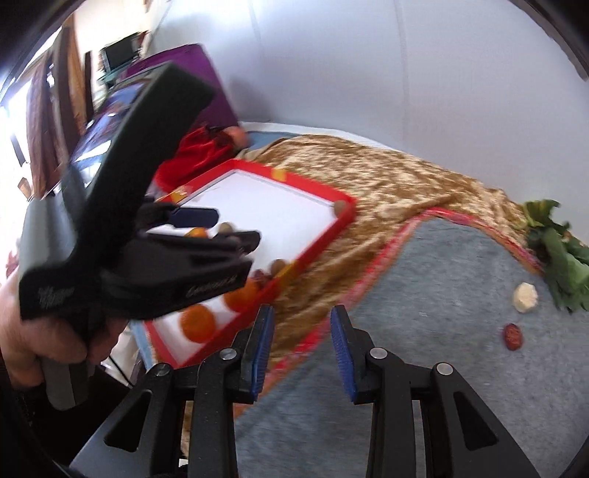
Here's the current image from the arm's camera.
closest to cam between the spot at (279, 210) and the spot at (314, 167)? spot at (279, 210)
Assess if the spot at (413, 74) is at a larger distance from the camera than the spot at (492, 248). Yes
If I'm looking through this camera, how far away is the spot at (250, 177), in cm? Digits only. 37.6
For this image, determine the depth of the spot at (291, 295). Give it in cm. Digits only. 21.2
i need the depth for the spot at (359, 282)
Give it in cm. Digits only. 20.7
